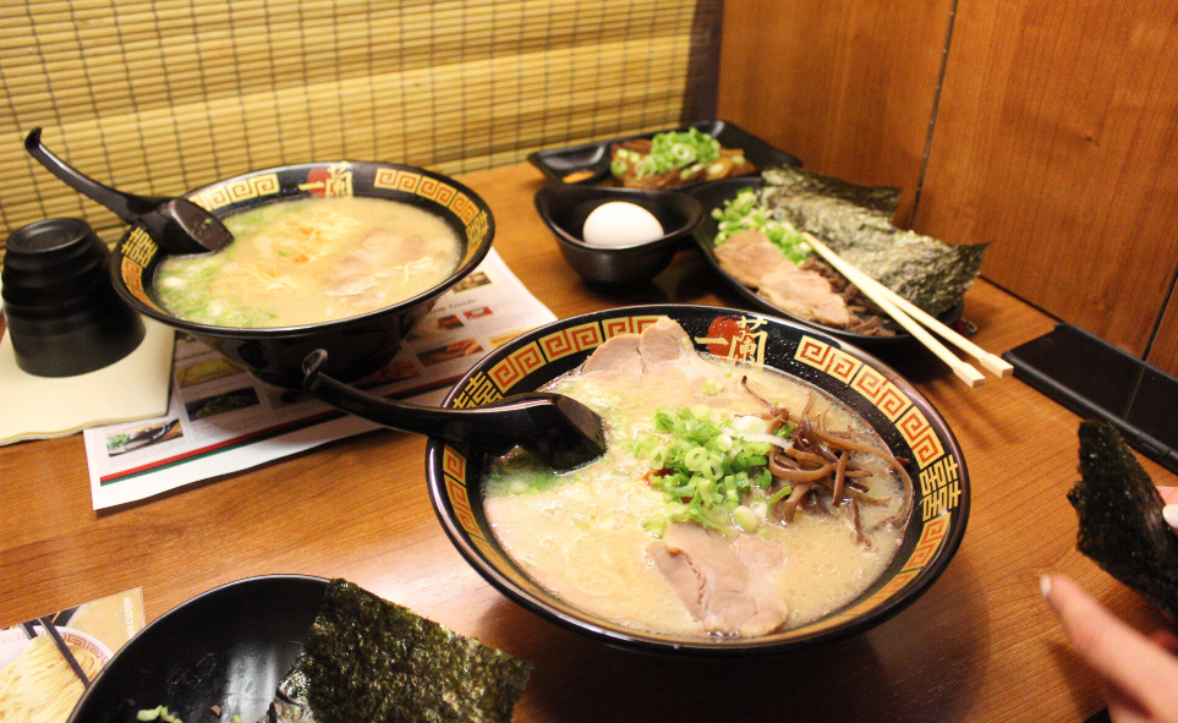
Let me know the depth of the printed menu paper located at 295,418. Measure in centimetres. Answer: approximately 45.4 cm
How long would a straight line from the printed menu paper located at 295,418 to the black serving spoon located at 481,425 be in centimetres? Answer: approximately 15.2 cm
Guess how far the surface at 437,85 is from the lens. Measure in centimetres. Answer: approximately 68.0 cm
the depth at the black serving spoon located at 481,425 in centimetres? Answer: approximately 34.3 cm
